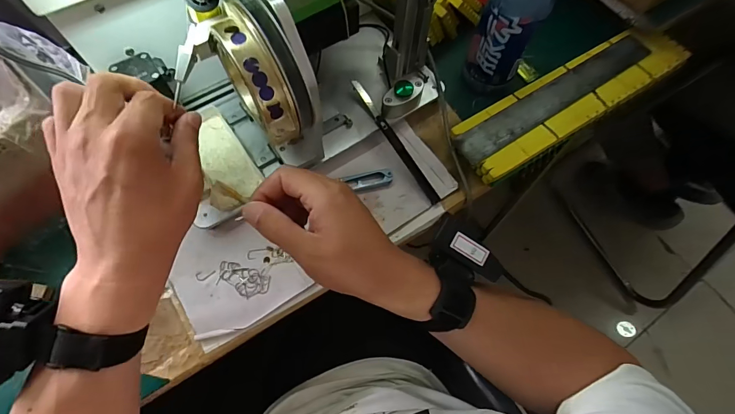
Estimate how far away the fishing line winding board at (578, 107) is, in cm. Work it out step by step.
Endpoints: (466, 160), (671, 39)
True size ≈ 30.2 cm
Size in the image = √((671 − 466)² + (160 − 39)²) = 238 px
Focal length ≈ 380 px
Distance from the camera = focal length × true size / size in the image = 380 × 30.2 / 238 = 48.2 cm
